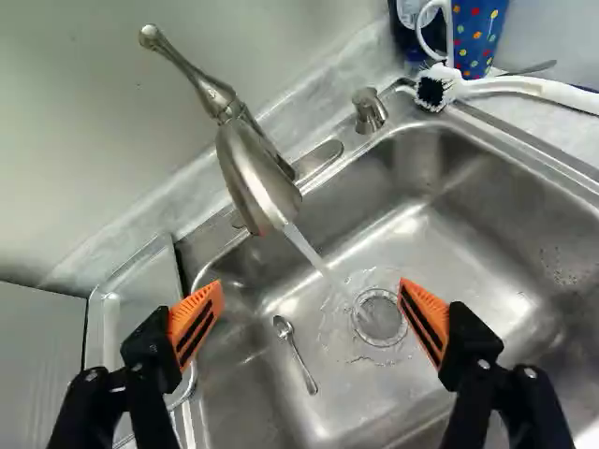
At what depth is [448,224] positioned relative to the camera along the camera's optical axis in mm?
469

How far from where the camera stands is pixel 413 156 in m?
0.416

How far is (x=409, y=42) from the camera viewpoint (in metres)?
0.378

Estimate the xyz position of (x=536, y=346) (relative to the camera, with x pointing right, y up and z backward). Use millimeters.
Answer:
(347, -171, -330)

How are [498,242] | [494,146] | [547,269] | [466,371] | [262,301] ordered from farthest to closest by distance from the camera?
[262,301] > [498,242] > [547,269] > [494,146] > [466,371]

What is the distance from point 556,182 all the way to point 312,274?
1.396 ft

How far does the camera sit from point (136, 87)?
1.031 feet

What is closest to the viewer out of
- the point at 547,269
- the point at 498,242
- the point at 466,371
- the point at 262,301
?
the point at 466,371

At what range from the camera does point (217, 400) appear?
1.043 feet

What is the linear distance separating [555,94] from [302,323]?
0.562m

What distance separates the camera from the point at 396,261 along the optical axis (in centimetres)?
48.5

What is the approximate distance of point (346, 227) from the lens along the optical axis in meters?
0.499

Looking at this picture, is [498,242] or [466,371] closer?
[466,371]

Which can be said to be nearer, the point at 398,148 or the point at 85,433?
the point at 85,433

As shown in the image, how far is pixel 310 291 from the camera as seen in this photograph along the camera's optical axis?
1.714ft

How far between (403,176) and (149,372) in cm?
48.0

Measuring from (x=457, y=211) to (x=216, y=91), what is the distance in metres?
0.470

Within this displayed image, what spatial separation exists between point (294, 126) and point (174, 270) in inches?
13.97

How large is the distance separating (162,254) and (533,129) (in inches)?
25.79

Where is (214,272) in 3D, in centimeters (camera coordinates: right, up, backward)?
(-17.7, -7.3, -42.4)

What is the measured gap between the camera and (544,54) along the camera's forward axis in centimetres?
29.5

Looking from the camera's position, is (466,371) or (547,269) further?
(547,269)

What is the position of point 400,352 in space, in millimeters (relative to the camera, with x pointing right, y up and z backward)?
(172, -222, -418)
